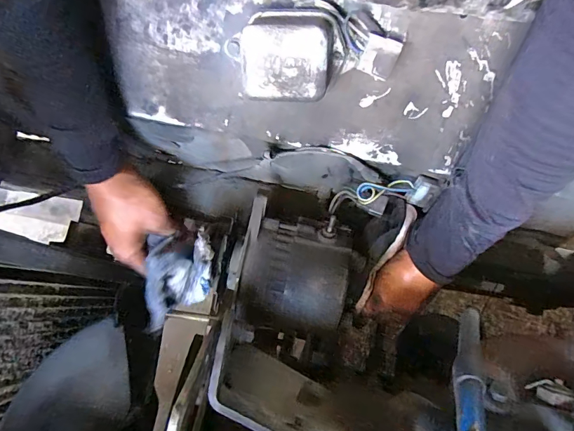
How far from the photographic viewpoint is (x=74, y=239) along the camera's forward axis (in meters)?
0.50

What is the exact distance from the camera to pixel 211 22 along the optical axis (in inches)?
13.70

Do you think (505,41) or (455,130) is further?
(455,130)

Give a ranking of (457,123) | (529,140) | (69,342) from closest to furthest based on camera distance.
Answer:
(529,140) → (69,342) → (457,123)

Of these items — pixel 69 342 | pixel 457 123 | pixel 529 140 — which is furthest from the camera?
pixel 457 123

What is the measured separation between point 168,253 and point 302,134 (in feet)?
0.58

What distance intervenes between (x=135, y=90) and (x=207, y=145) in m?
0.09

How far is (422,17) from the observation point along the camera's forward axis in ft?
1.06

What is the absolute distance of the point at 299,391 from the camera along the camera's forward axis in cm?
35.9

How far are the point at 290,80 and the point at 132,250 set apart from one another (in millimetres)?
242

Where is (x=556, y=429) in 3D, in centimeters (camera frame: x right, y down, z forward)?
(13.9, 11.0, 20.4)

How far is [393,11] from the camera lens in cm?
32.4

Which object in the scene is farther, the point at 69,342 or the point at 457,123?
the point at 457,123

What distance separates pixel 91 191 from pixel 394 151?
0.29 meters

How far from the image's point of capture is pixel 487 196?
306 mm

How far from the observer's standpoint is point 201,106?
1.241 feet

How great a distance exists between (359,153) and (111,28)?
0.842 ft

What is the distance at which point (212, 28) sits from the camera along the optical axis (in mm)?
350

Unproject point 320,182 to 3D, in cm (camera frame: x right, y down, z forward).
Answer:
(3.9, -3.8, 46.3)

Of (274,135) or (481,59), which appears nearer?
(481,59)

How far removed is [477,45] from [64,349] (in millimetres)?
415

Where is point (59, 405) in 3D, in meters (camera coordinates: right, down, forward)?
(-0.180, 0.150, 0.313)

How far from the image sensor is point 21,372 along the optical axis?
1.145ft
